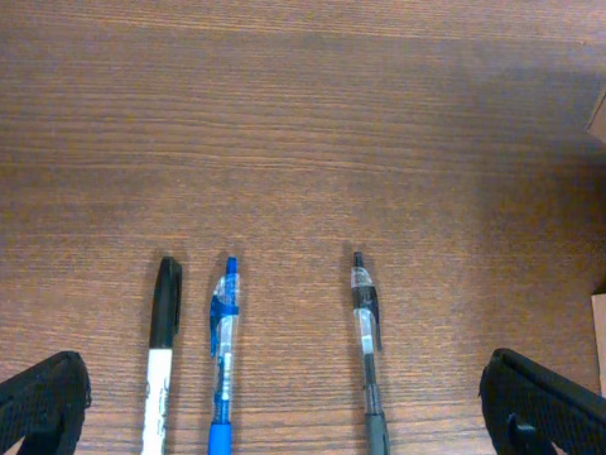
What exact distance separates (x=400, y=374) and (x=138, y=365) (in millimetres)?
146

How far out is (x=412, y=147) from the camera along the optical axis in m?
0.270

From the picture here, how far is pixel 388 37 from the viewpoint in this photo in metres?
0.293

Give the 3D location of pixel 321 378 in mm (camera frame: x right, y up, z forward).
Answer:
(10, -84, 228)

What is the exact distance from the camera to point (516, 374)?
0.083 m

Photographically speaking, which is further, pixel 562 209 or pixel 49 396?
pixel 562 209

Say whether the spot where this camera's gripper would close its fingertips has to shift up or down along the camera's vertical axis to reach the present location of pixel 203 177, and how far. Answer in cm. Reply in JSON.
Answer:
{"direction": "up", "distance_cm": 6.5}

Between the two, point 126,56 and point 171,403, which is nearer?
point 171,403

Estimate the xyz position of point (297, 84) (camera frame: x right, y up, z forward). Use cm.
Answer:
(-0.4, 9.7, 27.8)

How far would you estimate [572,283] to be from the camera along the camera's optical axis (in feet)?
0.828

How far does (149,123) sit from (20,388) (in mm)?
219

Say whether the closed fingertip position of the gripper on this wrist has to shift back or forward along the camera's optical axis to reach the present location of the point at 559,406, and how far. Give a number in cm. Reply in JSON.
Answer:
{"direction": "back", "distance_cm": 2.5}

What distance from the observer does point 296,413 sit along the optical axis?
0.728 ft

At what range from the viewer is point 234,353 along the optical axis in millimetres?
227

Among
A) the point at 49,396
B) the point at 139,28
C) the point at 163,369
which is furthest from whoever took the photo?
the point at 139,28

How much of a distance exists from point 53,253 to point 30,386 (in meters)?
0.189

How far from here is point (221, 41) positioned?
0.283 metres

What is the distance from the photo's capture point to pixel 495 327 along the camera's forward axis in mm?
242

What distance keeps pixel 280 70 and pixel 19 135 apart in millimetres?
175

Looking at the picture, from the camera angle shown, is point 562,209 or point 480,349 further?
point 562,209

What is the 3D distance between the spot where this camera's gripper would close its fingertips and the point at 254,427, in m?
0.145

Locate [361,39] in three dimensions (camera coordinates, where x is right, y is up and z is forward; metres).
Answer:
(0.041, 0.133, 0.291)

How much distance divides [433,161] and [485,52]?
97mm

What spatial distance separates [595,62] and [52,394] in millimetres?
373

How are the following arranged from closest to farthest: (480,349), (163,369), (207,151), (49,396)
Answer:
(49,396) → (163,369) → (480,349) → (207,151)

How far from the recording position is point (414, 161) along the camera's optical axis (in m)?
0.268

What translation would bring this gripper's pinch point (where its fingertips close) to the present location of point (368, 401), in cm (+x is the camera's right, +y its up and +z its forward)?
(3.9, -6.0, 12.6)
